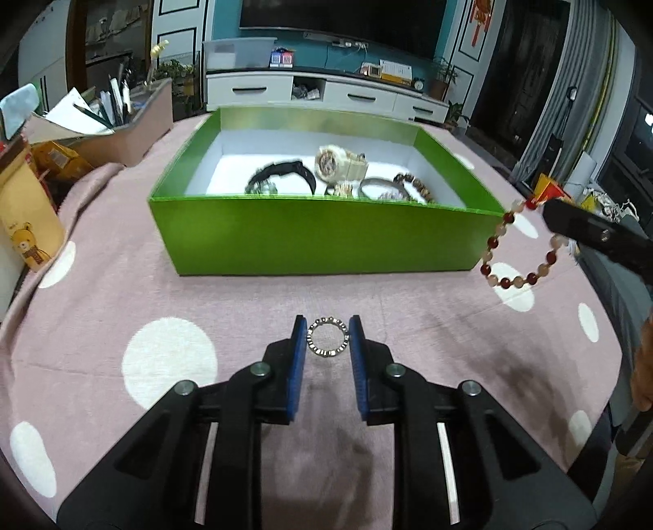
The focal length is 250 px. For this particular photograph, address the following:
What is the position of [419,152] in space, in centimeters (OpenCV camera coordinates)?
(13.1, -14.9, 31.4)

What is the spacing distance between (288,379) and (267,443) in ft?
0.243

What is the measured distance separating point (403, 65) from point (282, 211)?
7.827ft

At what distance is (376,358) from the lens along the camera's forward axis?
0.297 ft

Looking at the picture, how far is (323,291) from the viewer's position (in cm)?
18.7

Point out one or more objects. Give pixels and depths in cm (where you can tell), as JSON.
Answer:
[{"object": "small silver ring-shaped bracelet", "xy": [327, 337]}, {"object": "green box", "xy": [318, 237], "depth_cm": 16.3}]

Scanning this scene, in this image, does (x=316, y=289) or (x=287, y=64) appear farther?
(x=287, y=64)

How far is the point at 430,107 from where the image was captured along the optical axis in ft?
5.894

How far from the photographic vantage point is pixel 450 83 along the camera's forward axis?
1826 millimetres

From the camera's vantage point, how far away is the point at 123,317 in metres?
0.138

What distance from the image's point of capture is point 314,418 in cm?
12.5

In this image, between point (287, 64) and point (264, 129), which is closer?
point (264, 129)

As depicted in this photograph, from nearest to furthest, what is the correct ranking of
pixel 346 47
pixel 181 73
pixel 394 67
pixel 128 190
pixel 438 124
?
pixel 128 190 → pixel 181 73 → pixel 346 47 → pixel 394 67 → pixel 438 124

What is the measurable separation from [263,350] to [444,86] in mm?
2642

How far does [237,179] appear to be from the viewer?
0.265m

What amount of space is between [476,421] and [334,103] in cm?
197.9

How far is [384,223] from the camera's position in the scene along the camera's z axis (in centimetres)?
16.0

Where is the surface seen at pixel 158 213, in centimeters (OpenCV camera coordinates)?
(-10.2, -2.8, 12.6)
